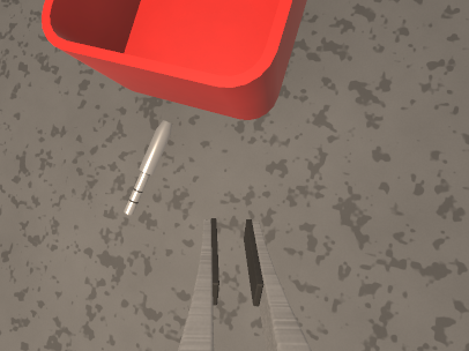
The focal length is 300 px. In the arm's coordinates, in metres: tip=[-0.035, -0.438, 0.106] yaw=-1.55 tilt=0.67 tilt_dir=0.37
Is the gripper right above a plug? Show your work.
Plug: pixel (149, 164)
Going straight down, the gripper lands at: (244, 213)
Error right in the picture ≈ -0.059 m
Error up in the picture ≈ 0.028 m
Picture right, in the arm's axes = (cos(yaw), sin(yaw)) = (cos(-1.55), sin(-1.55)) = (0.021, -1.000)
Picture up, in the arm's axes = (-sin(yaw), cos(yaw)) = (1.000, 0.021)
Move = error right · picture right + error up · picture up = -0.059 · (0.021, -1.000) + 0.028 · (1.000, 0.021) = (0.027, 0.060) m
Target = tip + move = (-0.035, -0.438) + (0.027, 0.060) = (-0.008, -0.378) m
Distance to move = √(0.027² + 0.060²) = 0.066 m
Lined up (within 0.02 m)? 0.066 ≥ 0.02, so no
